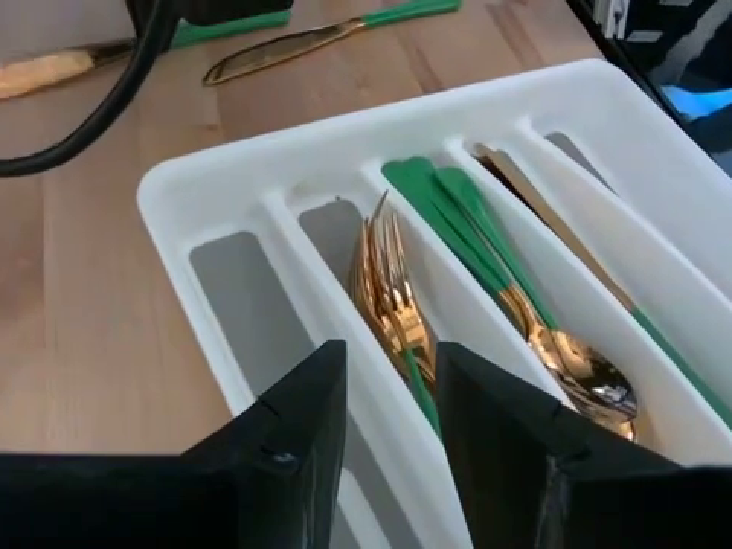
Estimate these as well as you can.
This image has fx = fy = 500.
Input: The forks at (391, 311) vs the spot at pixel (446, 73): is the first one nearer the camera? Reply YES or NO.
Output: YES
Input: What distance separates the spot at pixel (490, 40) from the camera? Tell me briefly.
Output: Roughly 387 mm.
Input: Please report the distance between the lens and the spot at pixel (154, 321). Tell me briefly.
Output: 214 mm.
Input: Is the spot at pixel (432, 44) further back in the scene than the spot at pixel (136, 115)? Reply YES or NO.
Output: YES
